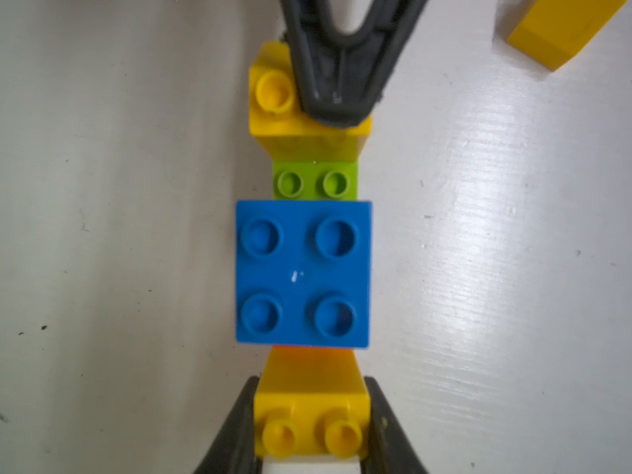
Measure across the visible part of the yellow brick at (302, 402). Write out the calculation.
True span: about 3.1 cm
Edge pixels: (254, 402), (369, 402)
Span in pixels = 369 - 254 = 115 px
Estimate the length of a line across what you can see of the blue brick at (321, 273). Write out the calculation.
True span: about 3.7 cm
Edge pixels: (236, 272), (369, 274)
Span in pixels = sqrt((369 - 236)^2 + (274 - 272)^2) = 133 px
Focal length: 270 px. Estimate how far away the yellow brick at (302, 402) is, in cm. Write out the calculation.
Distance = focal length * true span / span in pixels = 270 * 3.1 / 115 = 7.3 cm
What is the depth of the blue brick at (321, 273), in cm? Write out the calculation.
Distance = focal length * true span / span in pixels = 270 * 3.7 / 133 = 7.5 cm
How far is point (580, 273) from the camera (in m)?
0.147
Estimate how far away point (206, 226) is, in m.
0.162
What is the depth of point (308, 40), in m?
0.062
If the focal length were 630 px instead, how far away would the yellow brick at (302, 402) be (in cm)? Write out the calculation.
Distance = focal length * true span / span in pixels = 630 * 3.1 / 115 = 17.0 cm
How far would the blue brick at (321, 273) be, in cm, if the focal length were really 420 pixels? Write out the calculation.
Distance = focal length * true span / span in pixels = 420 * 3.7 / 133 = 11.7 cm
